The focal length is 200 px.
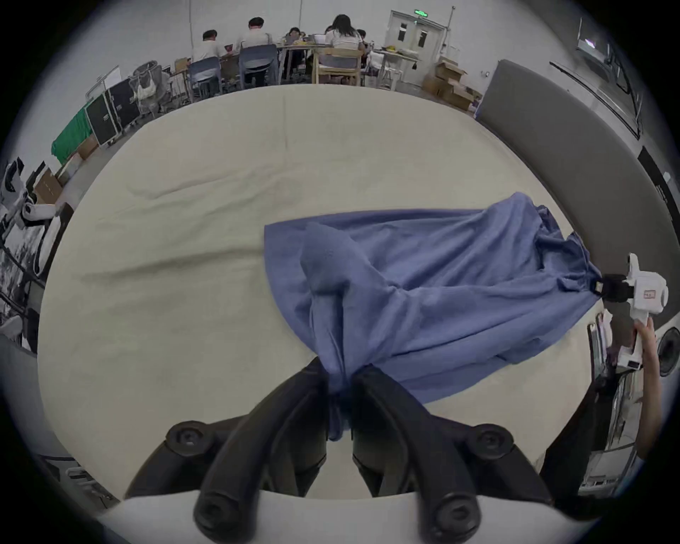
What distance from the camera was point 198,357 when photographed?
17.2cm

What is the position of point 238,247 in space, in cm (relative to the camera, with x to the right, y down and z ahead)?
(-13.1, -3.3, 23.9)

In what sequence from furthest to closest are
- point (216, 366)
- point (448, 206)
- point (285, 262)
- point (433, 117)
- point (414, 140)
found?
point (433, 117) → point (414, 140) → point (448, 206) → point (285, 262) → point (216, 366)

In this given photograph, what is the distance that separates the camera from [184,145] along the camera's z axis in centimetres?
37.3

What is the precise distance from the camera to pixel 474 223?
0.842 ft

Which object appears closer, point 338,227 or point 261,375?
point 261,375

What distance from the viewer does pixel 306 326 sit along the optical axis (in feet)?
0.642

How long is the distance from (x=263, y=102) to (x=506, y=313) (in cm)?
91.5

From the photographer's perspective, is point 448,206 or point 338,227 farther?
point 448,206

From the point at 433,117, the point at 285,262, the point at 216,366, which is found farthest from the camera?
the point at 433,117

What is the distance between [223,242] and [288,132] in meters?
0.339

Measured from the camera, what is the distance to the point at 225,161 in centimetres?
33.0

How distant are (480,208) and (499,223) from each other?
9.3 centimetres

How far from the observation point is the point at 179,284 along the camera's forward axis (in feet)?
0.675

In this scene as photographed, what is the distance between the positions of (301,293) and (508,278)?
280mm

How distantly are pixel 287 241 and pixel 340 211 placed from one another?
3.62 inches

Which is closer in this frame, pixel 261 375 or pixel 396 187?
pixel 261 375

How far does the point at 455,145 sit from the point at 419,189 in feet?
1.187

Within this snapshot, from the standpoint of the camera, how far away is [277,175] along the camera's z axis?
0.314m

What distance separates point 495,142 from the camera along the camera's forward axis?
63.4 centimetres

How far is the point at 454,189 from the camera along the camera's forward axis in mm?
358

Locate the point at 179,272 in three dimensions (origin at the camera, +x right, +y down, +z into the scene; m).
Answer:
(-0.214, 0.000, 0.213)

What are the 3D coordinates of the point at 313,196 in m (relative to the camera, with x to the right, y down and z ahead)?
(-0.041, -0.119, 0.295)
